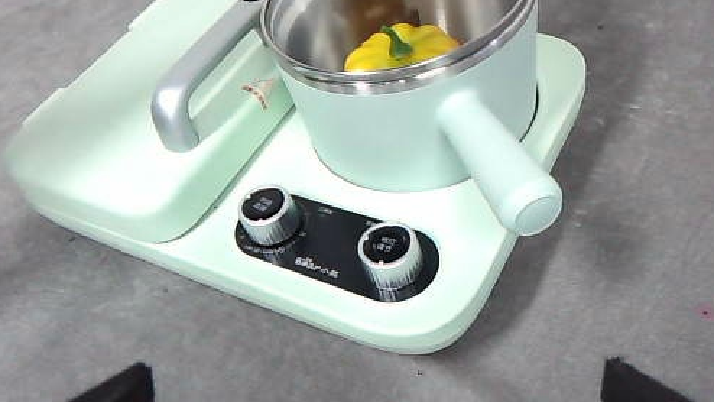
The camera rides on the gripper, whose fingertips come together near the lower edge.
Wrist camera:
Q1. Measure the gap from the fingertips to the pumpkin near (401, 46). [cm] No need to be exact.
A1. 30 cm

Q2. Estimate the distance from the fingertips to the steamer near (408, 120). [cm] No need to be exact.
A2. 24 cm

